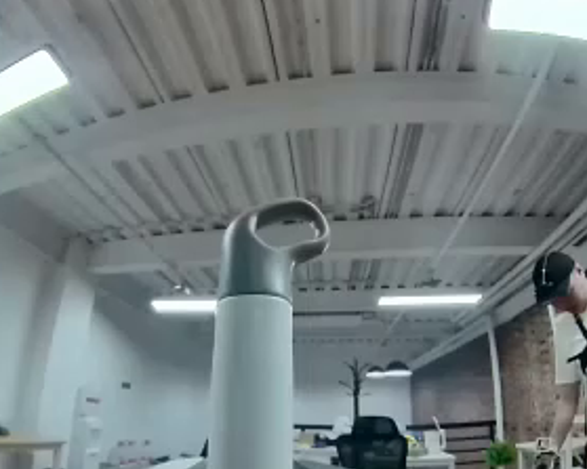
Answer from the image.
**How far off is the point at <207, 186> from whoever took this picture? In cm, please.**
338.1 cm.

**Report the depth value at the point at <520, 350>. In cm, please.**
464.1 cm.

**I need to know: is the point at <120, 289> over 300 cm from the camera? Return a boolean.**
True

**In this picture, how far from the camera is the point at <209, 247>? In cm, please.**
402.1 cm.

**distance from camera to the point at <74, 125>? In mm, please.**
2542 mm.

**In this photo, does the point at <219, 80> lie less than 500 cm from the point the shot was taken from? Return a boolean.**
True

